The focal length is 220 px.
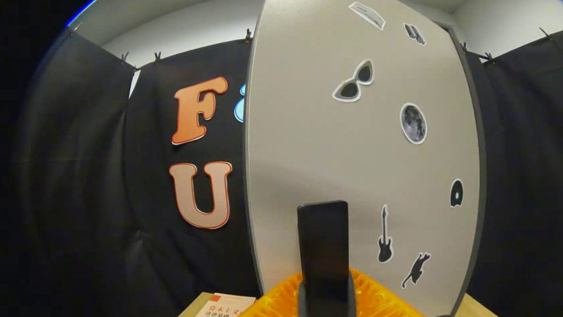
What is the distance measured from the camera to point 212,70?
89.9 cm

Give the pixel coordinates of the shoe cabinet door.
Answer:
(361, 150)

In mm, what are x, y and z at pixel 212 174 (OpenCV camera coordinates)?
(-266, 63, 812)

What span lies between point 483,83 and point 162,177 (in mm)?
1638

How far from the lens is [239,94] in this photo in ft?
2.77

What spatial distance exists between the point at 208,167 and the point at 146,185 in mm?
361

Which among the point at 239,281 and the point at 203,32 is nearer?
the point at 239,281

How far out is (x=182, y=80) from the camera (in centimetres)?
92.7

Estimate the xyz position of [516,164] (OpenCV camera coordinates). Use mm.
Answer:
(1102, -8, 598)

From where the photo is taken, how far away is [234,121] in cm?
82.5

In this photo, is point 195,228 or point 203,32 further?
point 203,32

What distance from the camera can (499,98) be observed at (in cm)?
68.2

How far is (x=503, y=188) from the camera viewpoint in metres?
0.63

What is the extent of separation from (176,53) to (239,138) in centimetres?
76.7

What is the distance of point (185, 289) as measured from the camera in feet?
2.60

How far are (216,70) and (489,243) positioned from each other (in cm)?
157.4

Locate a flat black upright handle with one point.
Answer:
(323,245)

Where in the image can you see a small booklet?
[221,311]

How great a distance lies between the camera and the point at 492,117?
69.4 centimetres
